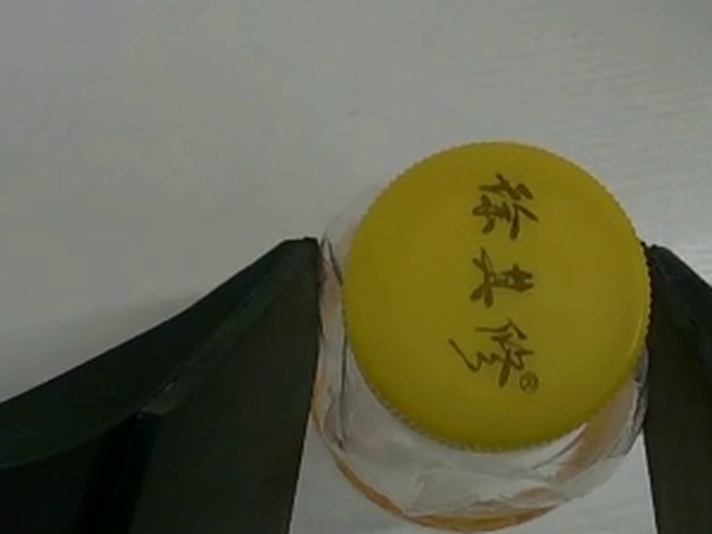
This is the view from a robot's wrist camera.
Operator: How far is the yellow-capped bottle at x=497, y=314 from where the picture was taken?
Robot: 112 millimeters.
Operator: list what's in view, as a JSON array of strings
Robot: ["clear container with a yellow lid", "two dark gripper fingers", "pale surface"]
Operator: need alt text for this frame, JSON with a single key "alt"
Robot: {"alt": "Top-down view of a clear container with a yellow printed lid between two dark gripper fingers, over a pale surface"}
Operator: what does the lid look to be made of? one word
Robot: plastic
